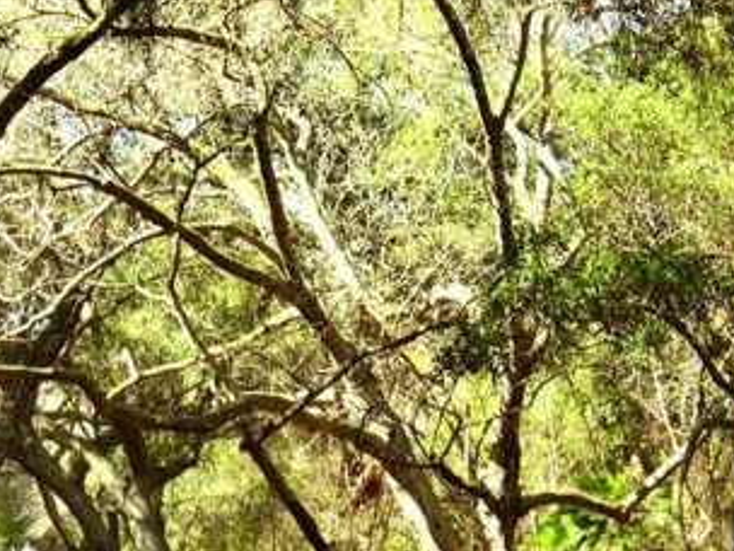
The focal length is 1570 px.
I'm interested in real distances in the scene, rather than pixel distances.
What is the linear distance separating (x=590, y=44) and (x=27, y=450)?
20.6 metres

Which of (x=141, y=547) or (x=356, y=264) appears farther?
(x=141, y=547)

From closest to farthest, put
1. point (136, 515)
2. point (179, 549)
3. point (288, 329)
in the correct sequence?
point (288, 329), point (136, 515), point (179, 549)

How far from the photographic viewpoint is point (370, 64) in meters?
17.5

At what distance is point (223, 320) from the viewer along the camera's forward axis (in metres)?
24.9

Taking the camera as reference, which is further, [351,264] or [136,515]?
[136,515]

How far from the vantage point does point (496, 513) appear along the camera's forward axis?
1534cm

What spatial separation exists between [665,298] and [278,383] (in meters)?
8.38

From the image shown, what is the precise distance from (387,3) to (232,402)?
5120 millimetres

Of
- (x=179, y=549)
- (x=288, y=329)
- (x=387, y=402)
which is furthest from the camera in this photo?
(x=179, y=549)

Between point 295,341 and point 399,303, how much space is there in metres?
5.07

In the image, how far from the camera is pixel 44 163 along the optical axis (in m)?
15.6

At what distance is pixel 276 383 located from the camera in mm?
19402

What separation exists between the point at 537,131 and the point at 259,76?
4.57 m

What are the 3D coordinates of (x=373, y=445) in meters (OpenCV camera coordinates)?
(0.06, 1.75, 16.14)

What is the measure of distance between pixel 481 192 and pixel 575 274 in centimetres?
676

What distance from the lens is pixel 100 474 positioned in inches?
1362

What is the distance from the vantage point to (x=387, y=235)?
17.3m

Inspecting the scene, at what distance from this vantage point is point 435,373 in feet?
46.3

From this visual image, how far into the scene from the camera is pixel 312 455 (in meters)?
23.4

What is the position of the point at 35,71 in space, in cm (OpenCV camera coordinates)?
(-272, -167, 1271)

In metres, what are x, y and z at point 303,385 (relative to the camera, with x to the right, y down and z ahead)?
(-0.71, 1.22, 17.31)
